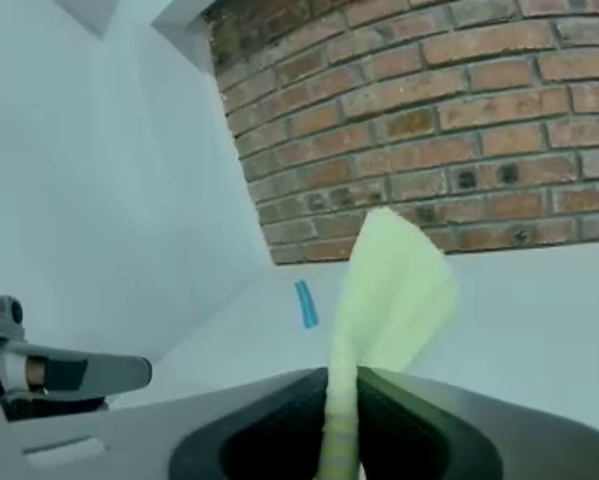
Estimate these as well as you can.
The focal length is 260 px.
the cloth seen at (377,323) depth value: 113 mm
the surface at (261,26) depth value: 493 mm
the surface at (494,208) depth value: 391 mm
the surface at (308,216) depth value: 609 mm
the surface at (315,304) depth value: 461 mm
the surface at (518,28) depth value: 262 mm
